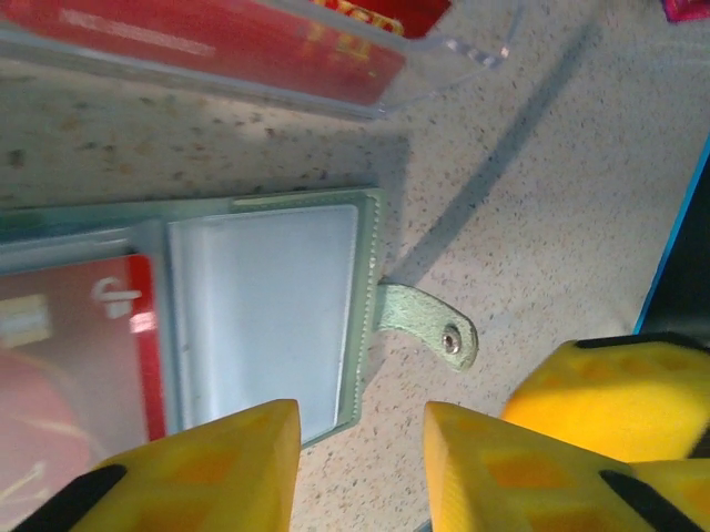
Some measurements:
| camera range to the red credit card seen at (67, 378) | 9.8 centimeters |
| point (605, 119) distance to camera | 26.3 centimeters |
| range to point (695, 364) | 11.7 centimeters |
